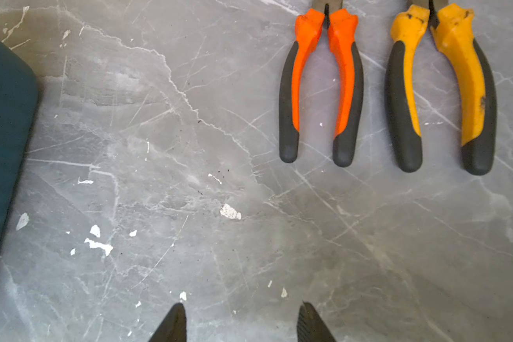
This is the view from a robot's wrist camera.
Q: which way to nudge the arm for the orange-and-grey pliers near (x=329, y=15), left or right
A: Right.
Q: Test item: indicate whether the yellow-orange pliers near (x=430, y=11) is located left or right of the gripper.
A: Right.
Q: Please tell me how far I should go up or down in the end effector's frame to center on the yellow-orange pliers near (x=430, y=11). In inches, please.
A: Up by 3.8 in.
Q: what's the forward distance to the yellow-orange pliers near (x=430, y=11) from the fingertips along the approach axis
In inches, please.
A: 5.9 in.
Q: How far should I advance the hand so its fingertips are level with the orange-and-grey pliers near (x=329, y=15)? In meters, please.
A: 0.158 m.
